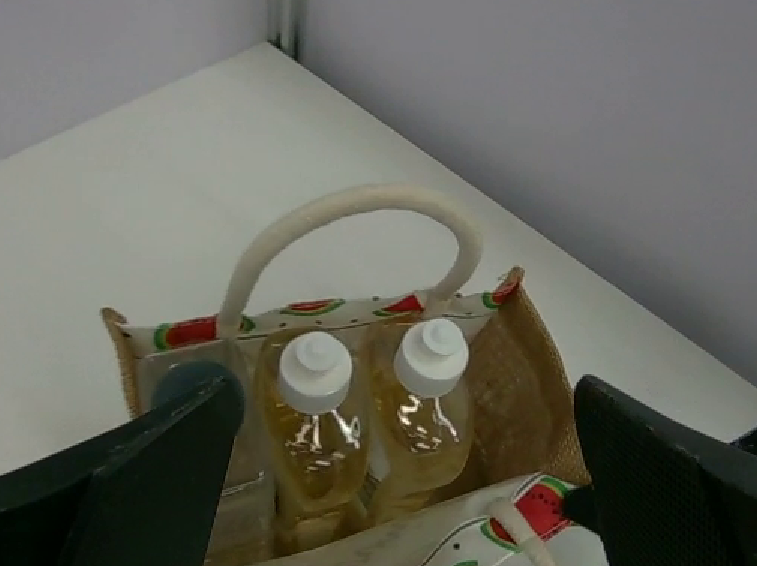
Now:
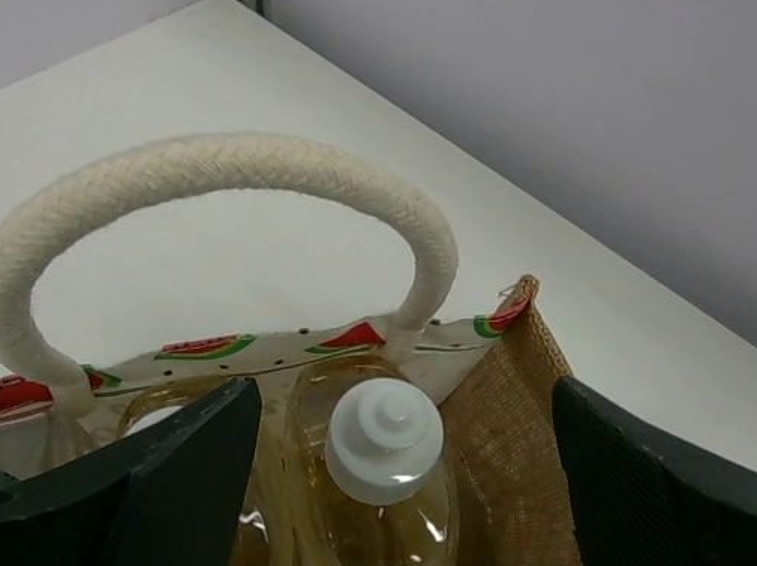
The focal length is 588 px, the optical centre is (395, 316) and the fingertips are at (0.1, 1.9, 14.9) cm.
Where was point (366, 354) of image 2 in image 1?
[411, 317]
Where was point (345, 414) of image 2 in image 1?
[413, 337]
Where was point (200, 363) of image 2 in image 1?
[306, 318]
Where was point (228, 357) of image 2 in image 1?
[325, 314]
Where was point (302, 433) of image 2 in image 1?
[373, 361]
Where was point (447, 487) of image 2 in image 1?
[466, 400]
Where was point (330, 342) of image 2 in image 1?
[389, 307]
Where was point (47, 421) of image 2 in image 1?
[224, 346]
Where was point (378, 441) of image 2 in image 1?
[434, 349]
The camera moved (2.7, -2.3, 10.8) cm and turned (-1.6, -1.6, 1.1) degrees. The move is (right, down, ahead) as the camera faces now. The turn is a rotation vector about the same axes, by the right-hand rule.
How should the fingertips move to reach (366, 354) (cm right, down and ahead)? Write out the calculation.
In image 1: (411, 317)
Lens distortion: small
With the camera's turn undone = (411, 317) rotated by (1.6, 1.6, -1.1) degrees = (427, 300)
Disparity in x = 427 - 366 = 61 px
Pixels from centre = 427 - 395 = 32 px
Depth = (focal length * move right - pixels from centre * move ahead) / disparity = (588 * 2.7 - 32 * 10.8) / 61 = (1587.6 - 345.6) / 61 = 1242 / 61 = 20.4 cm
Right of the camera = (x - centre x) * depth / focal length = (366 - 395) * 20.4 / 588 = -1.0 cm
Down from the camera = (y - centre y) * depth / focal length = (354 - 316) * 20.4 / 588 = 1.3 cm
Offset = (right, down, depth) - fingertips = (-1.0, 1.3, 20.4) - (0.1, 1.9, 14.9) = (-1.1, -0.6, 5.5) cm
If I closed now, would that point be between the fingertips? no
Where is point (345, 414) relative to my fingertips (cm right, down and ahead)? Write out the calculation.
In image 1: (413, 337)
Lens distortion: small
With the camera's turn undone = (413, 337) rotated by (1.6, 1.6, -1.1) degrees = (430, 320)
Disparity in y = 320 - 414 = -94 px
Pixels from centre = 320 - 316 = 4 px
Depth = (focal length * move down - pixels from centre * move ahead) / disparity = (588 * (-2.3) - 4 * 10.8) / (-94) = (-1352.4 - 43.2) / (-94) = -1395.6 / (-94) = 14.8 cm
Right of the camera = (x - centre x) * depth / focal length = (345 - 395) * 14.8 / 588 = -1.3 cm
Down from the camera = (y - centre y) * depth / focal length = (414 - 316) * 14.8 / 588 = 2.5 cm
Offset = (right, down, depth) - fingertips = (-1.3, 2.5, 14.8) - (0.1, 1.9, 14.9) = (-1.4, 0.6, -0.1) cm
If I closed now, would that point be between the fingertips? yes
